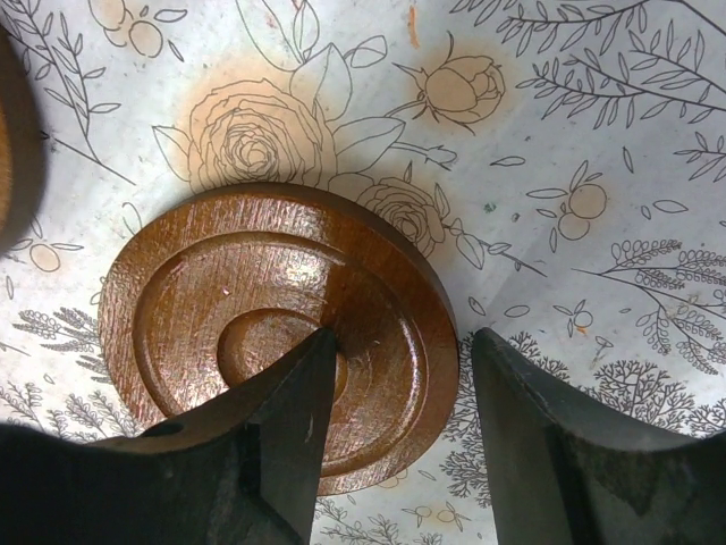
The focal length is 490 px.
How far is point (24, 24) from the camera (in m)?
0.119
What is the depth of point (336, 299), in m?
0.138
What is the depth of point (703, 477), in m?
0.039
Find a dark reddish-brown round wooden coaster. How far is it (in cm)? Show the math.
Location: (269, 261)
Edges: (116, 261), (456, 395)
Size in the image = √((456 − 116)² + (395 − 261)²) = 365 px
Physical size ≈ 10.6 cm
Depth = focal length × physical size ÷ size in the image = 490 × 10.6 ÷ 365 = 14.2 cm
